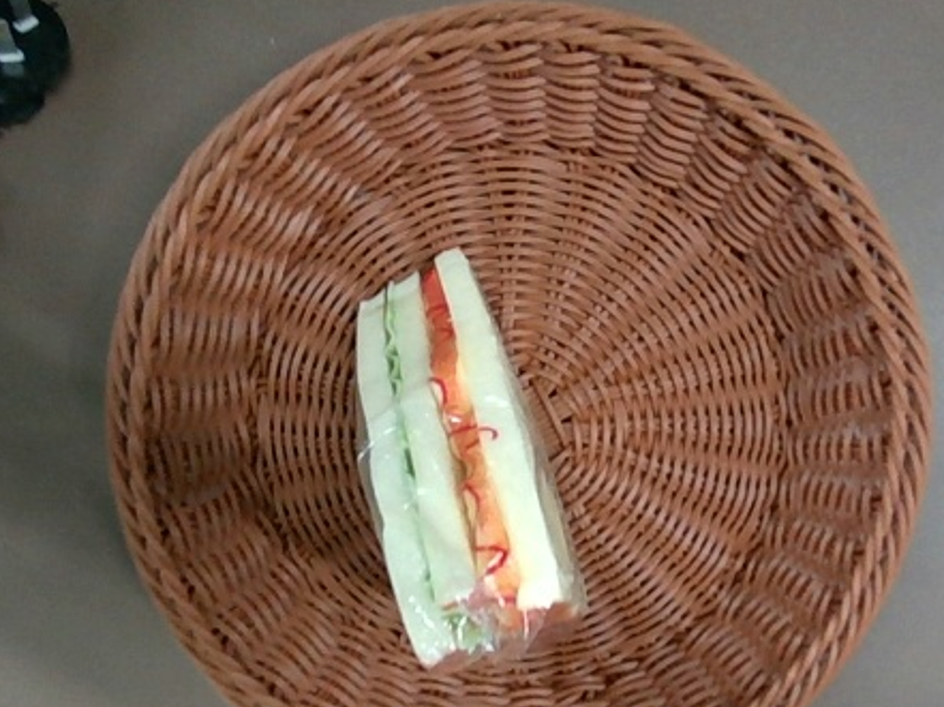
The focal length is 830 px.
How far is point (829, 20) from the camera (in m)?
0.322
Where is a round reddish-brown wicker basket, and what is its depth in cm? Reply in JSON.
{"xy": [696, 283], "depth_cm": 32.2}
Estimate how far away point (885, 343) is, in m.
0.283
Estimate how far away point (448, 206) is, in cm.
31.8
